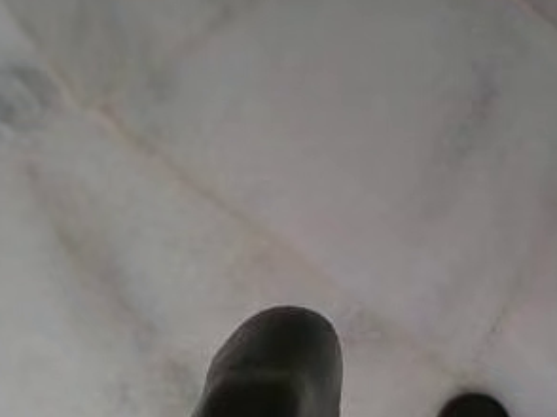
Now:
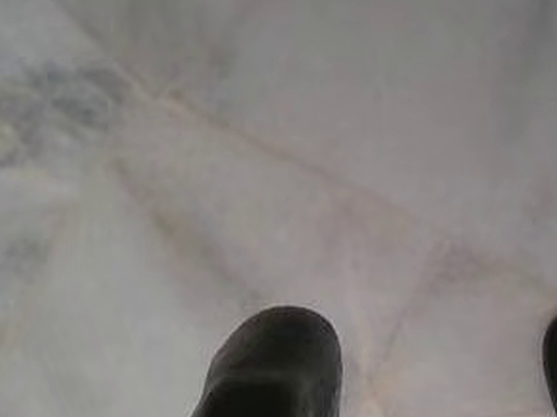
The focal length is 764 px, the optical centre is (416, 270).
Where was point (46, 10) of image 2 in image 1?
out of view
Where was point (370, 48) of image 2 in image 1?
[312, 104]
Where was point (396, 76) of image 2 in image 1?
[333, 136]
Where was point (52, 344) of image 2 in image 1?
out of view
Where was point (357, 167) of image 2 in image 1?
[278, 217]
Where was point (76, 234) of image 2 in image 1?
out of view
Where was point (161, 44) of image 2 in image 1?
[101, 57]
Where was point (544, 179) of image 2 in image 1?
[460, 261]
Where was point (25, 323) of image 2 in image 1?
out of view
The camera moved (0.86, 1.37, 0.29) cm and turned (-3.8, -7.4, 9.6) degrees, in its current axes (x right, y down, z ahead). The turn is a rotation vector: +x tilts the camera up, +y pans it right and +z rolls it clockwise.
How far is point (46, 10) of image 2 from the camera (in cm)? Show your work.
Match in image 1: out of view, so can't triangulate
Estimated depth ≈ 68.8 cm
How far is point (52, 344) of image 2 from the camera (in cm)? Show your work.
Match in image 1: out of view, so can't triangulate
Estimated depth ≈ 68.8 cm
